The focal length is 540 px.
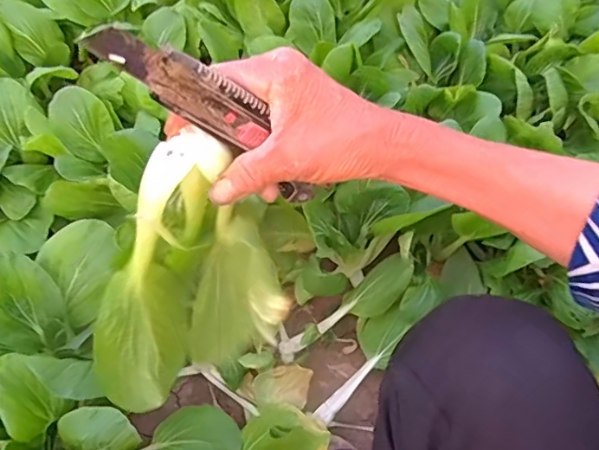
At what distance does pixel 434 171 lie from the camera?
298 mm

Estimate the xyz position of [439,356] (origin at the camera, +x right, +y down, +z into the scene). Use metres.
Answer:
(0.076, 0.072, 0.293)

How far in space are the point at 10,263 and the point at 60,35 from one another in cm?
44.4

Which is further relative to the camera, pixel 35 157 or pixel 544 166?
pixel 35 157

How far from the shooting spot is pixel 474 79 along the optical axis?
2.477 ft

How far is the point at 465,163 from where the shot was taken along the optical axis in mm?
292

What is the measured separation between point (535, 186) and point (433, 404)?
130 mm

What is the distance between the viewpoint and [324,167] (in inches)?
11.34

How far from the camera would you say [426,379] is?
299 mm

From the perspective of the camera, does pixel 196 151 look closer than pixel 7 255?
Yes

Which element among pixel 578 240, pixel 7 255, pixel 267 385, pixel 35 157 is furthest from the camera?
pixel 35 157

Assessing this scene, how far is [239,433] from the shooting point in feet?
2.060

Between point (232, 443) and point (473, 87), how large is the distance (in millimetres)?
559

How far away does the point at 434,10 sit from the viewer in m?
0.858

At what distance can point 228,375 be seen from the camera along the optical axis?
0.674 meters

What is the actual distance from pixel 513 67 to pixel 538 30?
0.174 m

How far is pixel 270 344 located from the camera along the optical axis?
2.381ft

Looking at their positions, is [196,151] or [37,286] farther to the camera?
[37,286]

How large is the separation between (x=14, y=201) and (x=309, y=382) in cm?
47.0

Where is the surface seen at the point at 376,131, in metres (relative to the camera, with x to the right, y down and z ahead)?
(0.041, -0.051, 0.292)

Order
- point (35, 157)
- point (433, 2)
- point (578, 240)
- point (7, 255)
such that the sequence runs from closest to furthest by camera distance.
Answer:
point (578, 240) → point (7, 255) → point (35, 157) → point (433, 2)

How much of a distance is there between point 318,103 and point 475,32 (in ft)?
2.269

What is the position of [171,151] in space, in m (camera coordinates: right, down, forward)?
(-0.070, -0.040, 0.296)
